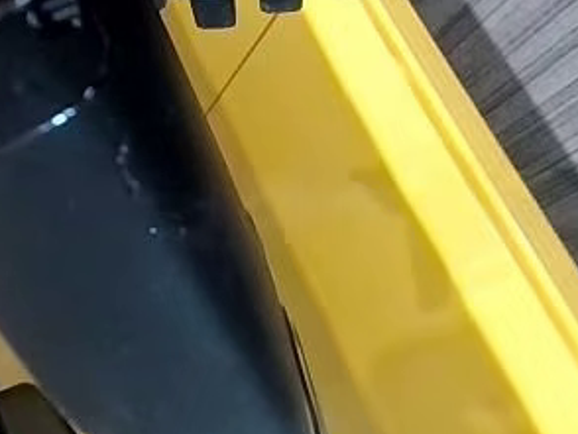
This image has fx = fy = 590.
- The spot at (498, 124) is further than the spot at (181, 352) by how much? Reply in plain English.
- 746 millimeters more distance.
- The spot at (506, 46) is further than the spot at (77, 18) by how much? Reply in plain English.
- 739 millimeters more distance.
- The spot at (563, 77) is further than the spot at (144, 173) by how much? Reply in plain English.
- 687 millimeters more distance.
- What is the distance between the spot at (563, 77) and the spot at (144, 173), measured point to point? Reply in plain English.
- Roughly 784 millimeters in a straight line.
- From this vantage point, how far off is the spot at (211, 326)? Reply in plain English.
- Roughly 71 millimeters.
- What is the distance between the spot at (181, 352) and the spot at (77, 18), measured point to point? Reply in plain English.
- Best guess: 41 millimeters.
